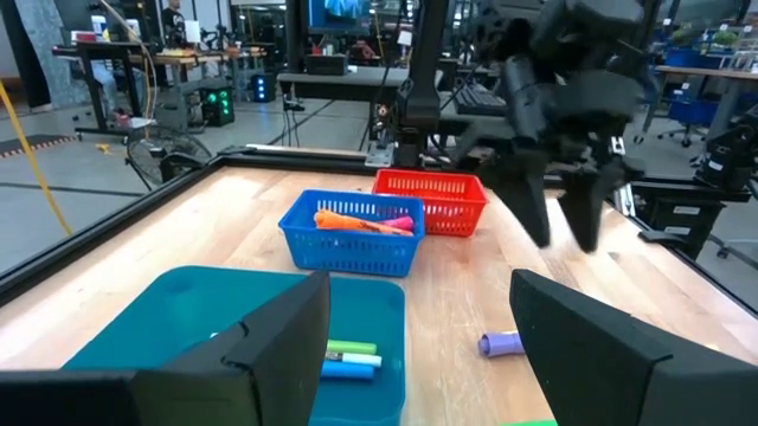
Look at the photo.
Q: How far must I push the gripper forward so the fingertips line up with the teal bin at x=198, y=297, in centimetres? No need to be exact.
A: 17
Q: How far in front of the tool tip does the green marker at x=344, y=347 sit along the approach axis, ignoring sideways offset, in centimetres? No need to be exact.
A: 14
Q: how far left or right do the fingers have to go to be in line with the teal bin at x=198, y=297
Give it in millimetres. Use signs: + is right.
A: -157
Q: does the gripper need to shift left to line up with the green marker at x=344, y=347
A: Yep
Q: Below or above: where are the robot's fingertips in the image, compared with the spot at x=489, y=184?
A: Below
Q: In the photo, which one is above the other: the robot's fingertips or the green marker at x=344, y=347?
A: The robot's fingertips
